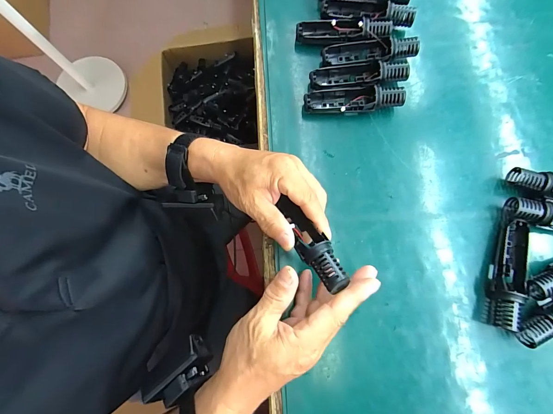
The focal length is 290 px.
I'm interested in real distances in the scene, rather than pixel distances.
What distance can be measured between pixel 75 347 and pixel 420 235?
0.354 metres

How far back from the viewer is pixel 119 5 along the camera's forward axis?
1.530 meters

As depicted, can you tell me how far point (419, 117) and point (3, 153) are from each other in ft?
1.390

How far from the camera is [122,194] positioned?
1.086ft

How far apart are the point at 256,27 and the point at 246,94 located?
532 mm

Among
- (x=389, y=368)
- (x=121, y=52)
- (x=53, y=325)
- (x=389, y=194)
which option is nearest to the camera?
(x=53, y=325)

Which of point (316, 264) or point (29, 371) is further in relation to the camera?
point (316, 264)

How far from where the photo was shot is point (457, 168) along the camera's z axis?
365mm

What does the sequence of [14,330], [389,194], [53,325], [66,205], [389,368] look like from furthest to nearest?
1. [389,194]
2. [389,368]
3. [66,205]
4. [53,325]
5. [14,330]

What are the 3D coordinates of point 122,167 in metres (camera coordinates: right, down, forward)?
(-0.180, -0.046, 0.342)

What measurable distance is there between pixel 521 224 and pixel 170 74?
1.028m

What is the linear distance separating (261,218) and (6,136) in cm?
20.8

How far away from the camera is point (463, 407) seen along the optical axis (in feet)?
0.997

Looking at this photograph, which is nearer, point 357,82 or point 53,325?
point 53,325

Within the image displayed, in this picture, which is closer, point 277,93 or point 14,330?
point 14,330

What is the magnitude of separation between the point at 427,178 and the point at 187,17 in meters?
1.697

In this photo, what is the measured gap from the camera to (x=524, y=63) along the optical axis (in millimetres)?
395

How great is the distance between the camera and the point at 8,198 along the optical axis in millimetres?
198

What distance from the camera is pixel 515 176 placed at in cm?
34.6

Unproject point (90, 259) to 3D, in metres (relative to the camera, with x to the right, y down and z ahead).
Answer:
(-0.167, 0.047, 0.262)

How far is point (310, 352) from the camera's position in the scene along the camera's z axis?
23.6cm

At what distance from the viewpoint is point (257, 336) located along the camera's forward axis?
242 mm

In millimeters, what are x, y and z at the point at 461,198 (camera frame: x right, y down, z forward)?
(227, -10, 358)
